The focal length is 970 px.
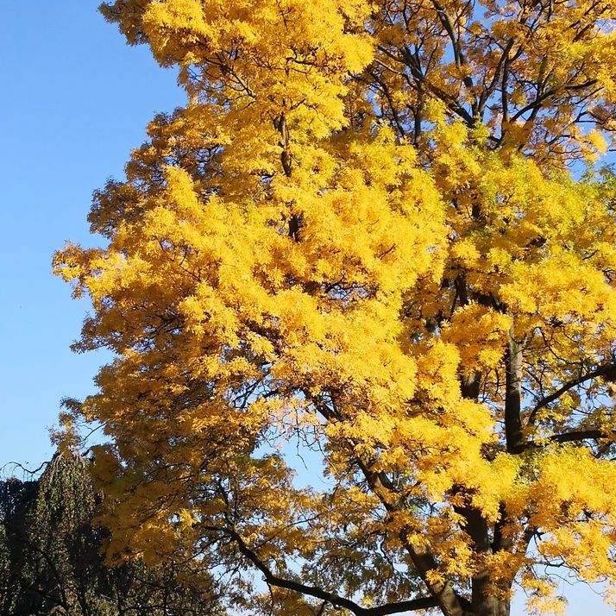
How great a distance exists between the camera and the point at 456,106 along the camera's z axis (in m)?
17.0

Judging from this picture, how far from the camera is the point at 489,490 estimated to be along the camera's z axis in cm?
1268

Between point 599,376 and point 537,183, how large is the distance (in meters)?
3.73

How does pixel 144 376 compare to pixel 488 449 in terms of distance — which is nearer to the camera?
pixel 144 376

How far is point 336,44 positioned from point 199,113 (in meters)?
2.09

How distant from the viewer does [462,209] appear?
48.2 ft

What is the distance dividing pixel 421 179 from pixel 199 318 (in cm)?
431

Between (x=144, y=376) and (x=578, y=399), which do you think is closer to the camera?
(x=144, y=376)

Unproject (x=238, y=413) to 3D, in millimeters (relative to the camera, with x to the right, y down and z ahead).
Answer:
(-832, 1266, 11950)

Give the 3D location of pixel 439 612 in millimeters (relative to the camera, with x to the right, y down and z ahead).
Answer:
(2211, 5052, 16548)

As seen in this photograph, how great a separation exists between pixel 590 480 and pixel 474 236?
3.78 metres

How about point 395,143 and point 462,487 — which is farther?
point 395,143

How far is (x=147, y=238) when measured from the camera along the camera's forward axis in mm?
11842

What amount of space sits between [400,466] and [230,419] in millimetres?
2737

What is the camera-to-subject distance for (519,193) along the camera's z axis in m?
13.7

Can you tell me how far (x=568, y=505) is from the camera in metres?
12.8

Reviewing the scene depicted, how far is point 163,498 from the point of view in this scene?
13.9 metres

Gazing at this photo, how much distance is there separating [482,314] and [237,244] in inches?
171

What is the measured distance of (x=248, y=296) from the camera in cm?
1095

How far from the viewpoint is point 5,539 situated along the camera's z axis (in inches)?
821

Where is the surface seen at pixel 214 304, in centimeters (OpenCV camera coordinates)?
(-103, -4, 1082)
